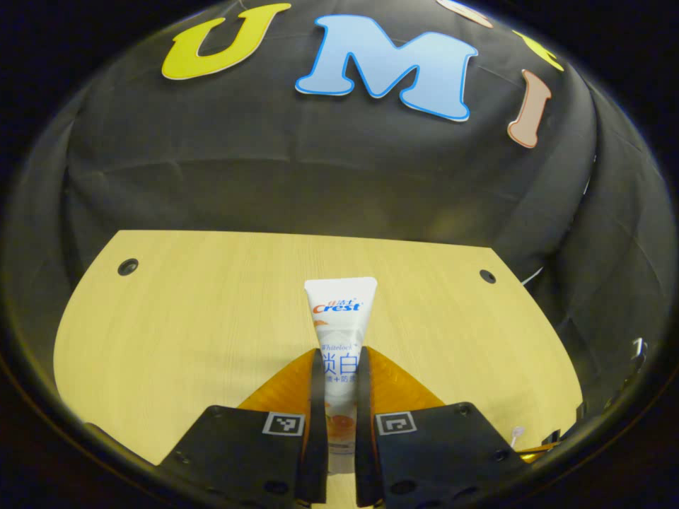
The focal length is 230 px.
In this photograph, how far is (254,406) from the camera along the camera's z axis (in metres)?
0.076

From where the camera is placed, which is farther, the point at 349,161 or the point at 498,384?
the point at 349,161

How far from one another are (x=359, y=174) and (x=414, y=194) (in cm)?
16.2

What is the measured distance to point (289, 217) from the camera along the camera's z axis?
0.563 m

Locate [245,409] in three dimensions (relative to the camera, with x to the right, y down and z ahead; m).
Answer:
(-0.040, 0.075, 0.067)

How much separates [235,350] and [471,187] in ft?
2.333

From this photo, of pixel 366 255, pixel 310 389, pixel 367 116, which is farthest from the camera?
pixel 366 255

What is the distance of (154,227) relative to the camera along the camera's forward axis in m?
0.518

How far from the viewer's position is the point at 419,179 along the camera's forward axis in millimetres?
517

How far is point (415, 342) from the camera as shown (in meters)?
0.368

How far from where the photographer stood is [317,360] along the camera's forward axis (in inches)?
4.97

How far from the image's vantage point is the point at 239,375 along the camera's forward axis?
0.264m

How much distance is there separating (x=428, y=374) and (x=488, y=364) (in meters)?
0.151

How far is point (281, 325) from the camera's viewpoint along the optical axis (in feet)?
1.171

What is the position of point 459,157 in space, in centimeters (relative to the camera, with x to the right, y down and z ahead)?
(31.3, -29.0, 47.4)

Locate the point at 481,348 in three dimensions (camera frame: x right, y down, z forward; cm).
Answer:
(29.8, 22.3, 36.3)

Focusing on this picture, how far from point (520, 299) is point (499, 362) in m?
0.279

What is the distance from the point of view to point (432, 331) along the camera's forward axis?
1.283ft

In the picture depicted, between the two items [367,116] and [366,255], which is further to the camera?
[366,255]

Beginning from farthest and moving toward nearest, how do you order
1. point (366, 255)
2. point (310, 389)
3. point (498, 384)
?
point (366, 255) → point (498, 384) → point (310, 389)

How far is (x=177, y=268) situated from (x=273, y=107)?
0.449 m

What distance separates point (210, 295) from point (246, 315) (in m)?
0.089

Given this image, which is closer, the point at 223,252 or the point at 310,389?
the point at 310,389
